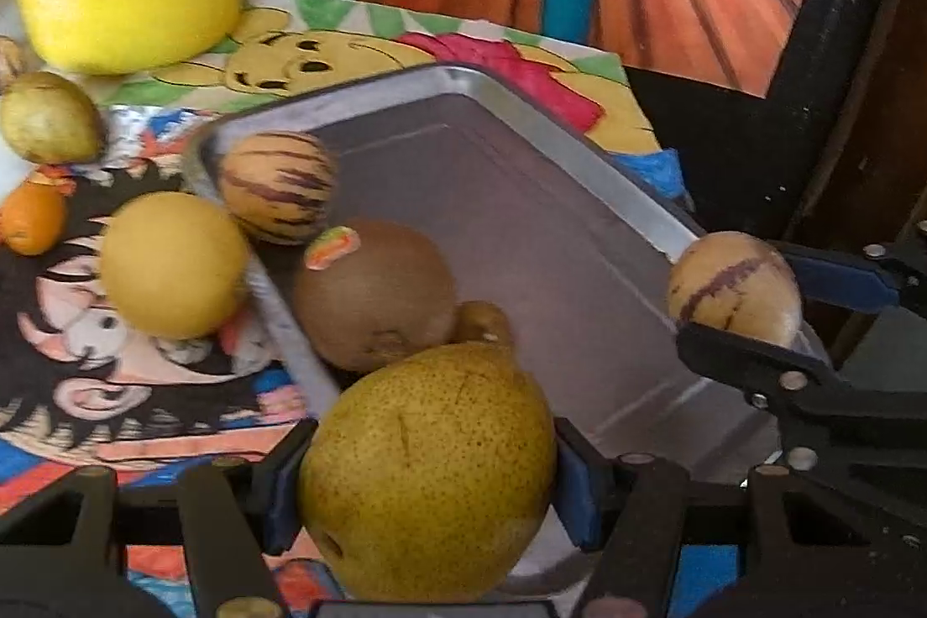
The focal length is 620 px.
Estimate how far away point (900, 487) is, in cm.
10.9
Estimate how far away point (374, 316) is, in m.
0.199
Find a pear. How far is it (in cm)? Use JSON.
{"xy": [427, 472], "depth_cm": 10.9}
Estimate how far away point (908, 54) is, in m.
0.609
